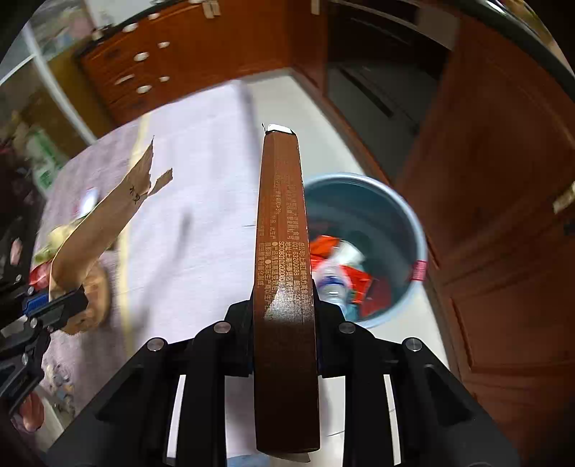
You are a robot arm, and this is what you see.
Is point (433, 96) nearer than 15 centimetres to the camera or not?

No.

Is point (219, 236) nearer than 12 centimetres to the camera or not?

No.

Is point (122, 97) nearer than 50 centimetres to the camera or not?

No.

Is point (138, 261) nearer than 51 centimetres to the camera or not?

Yes.

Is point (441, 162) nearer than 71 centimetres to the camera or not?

Yes.

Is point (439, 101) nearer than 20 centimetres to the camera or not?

No.

